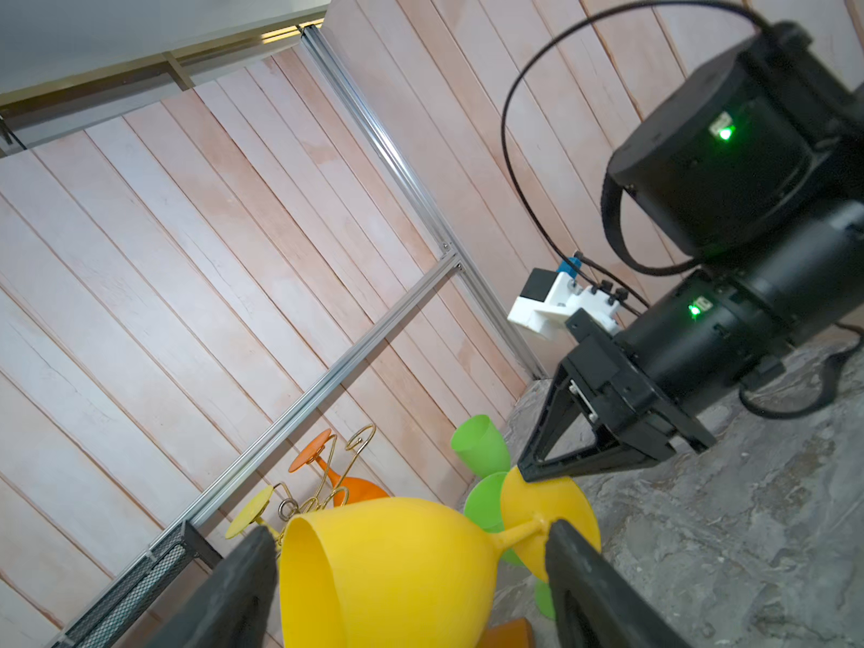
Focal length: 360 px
Input: I'd like the distance from the camera to the yellow disc at (551,500). I need it in m. Number only.
Output: 0.233
Input: Is the yellow disc at (551,500) found on the right side of the jaws from the camera's view? (Y/N)
Output: Y
